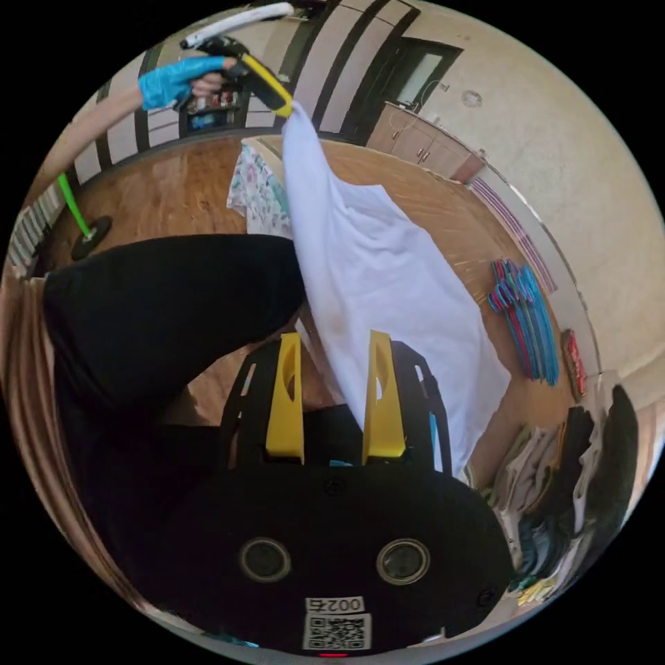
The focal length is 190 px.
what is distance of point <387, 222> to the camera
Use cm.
36.7 centimetres from the camera.

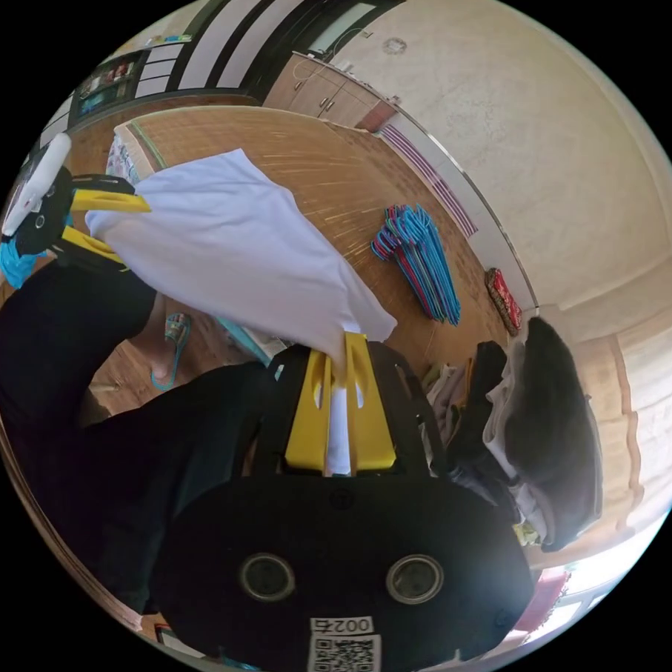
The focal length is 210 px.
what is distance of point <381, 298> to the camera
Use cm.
55.8 centimetres from the camera.

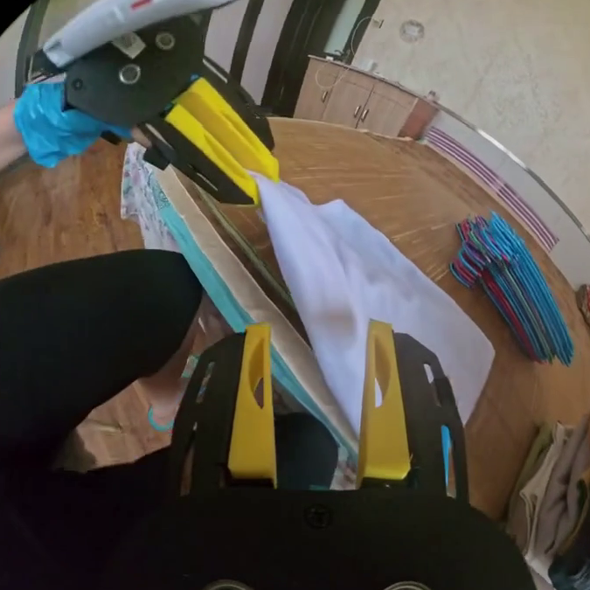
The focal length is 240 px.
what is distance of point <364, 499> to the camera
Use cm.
4.1 centimetres from the camera.

